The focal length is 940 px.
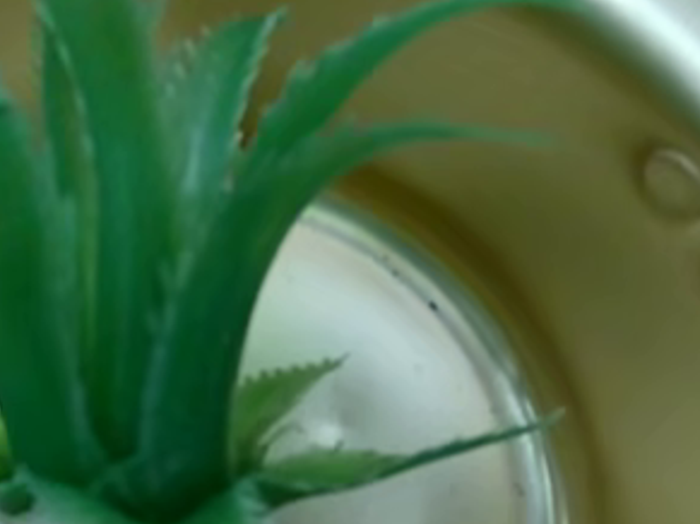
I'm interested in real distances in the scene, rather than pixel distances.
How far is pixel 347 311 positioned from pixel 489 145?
0.147 ft

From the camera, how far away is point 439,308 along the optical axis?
0.161 metres

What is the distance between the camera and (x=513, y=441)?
0.158 metres

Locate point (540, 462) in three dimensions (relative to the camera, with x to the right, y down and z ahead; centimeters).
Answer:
(3.1, 3.3, 15.4)

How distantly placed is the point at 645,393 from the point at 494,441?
3.5 centimetres

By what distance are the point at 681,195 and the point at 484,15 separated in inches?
1.15

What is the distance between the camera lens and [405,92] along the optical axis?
0.401 ft

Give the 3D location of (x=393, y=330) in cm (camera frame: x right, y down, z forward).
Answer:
(0.7, 1.2, 16.2)

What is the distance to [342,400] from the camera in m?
0.159

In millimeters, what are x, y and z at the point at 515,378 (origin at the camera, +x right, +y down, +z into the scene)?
(27, 19, 156)

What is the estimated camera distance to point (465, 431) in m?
0.158

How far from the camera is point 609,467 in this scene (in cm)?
13.9

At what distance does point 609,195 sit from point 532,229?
0.059 feet

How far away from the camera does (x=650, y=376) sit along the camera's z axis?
0.126 meters

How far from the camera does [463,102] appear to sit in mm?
121

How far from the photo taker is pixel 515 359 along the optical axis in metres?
0.155
